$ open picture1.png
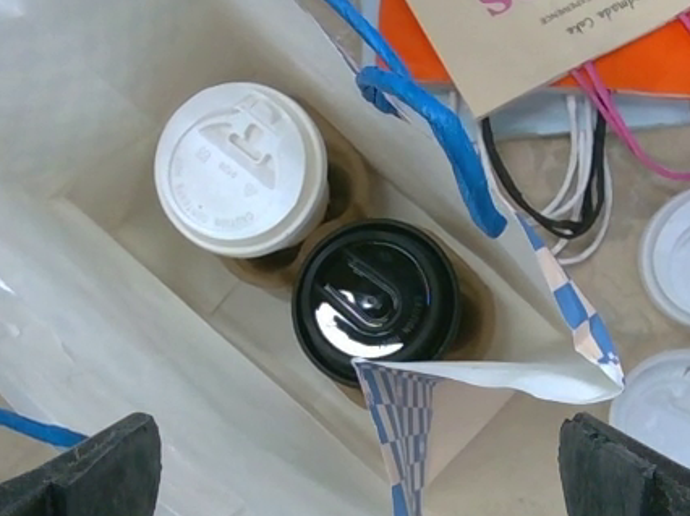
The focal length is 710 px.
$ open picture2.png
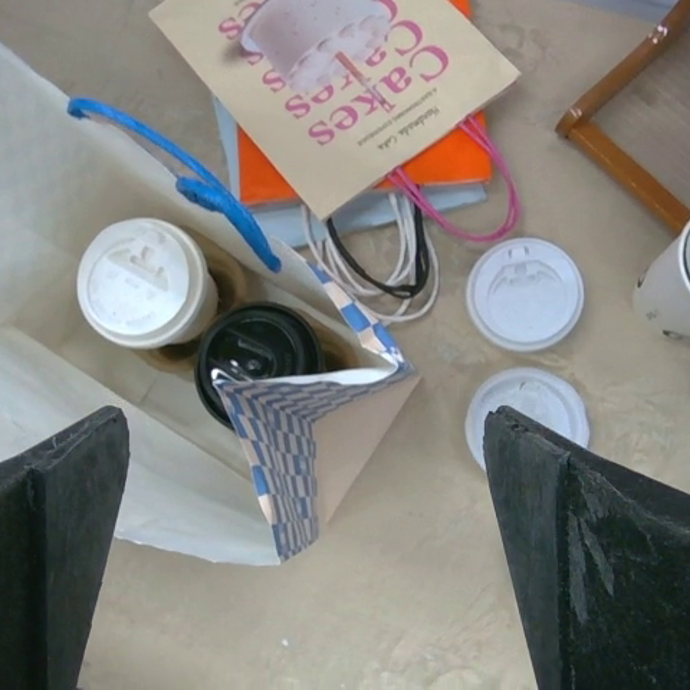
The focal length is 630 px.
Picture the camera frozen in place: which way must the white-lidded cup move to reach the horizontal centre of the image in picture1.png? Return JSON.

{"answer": "right"}

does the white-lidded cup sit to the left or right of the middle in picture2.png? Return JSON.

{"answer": "left"}

